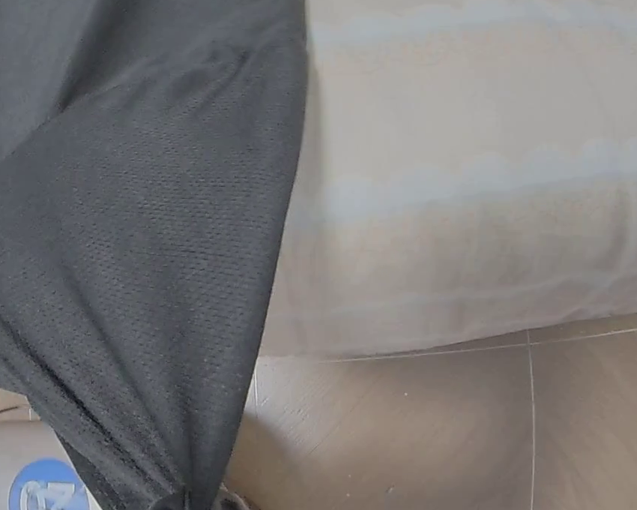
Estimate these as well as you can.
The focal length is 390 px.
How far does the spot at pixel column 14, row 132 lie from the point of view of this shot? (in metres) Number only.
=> 0.146
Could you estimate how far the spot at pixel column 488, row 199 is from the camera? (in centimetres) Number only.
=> 16.3
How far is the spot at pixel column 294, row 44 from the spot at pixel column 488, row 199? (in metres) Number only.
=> 0.100
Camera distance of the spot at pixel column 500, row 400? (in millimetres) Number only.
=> 536
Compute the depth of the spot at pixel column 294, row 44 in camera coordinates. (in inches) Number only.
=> 6.2
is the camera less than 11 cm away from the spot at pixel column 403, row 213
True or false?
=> false
